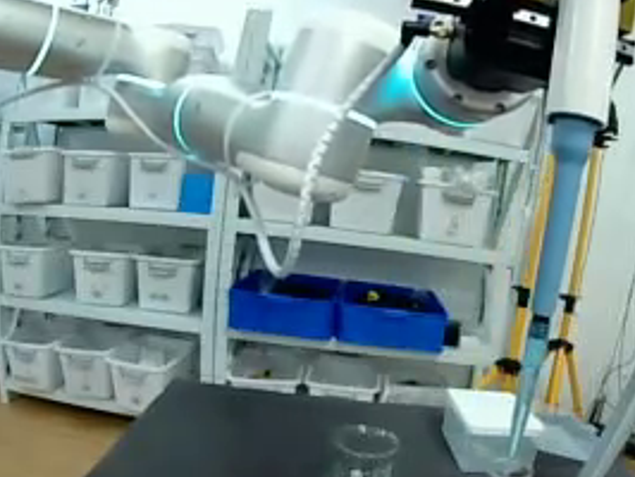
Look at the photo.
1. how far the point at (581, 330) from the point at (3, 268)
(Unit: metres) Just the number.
2.898
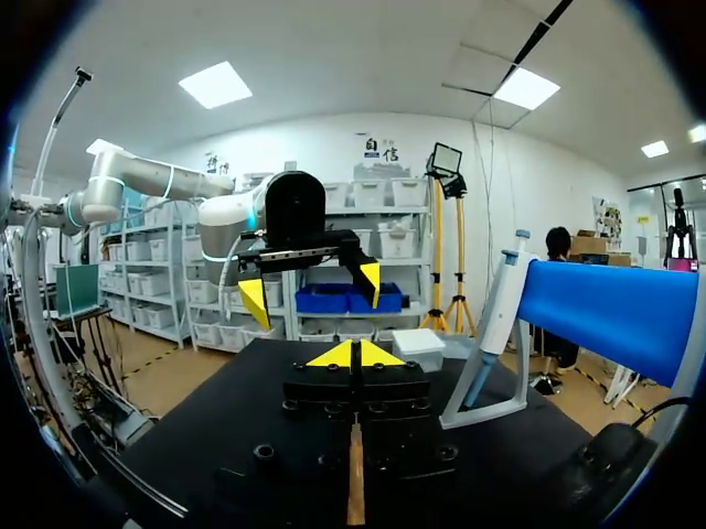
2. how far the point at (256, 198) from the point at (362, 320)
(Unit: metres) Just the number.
1.922
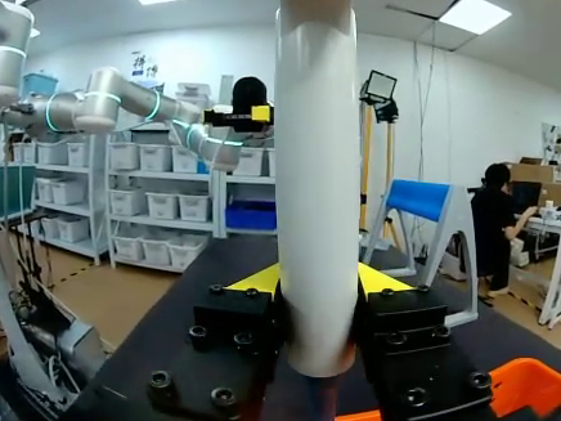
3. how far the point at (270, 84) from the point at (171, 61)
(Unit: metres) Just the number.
1.210
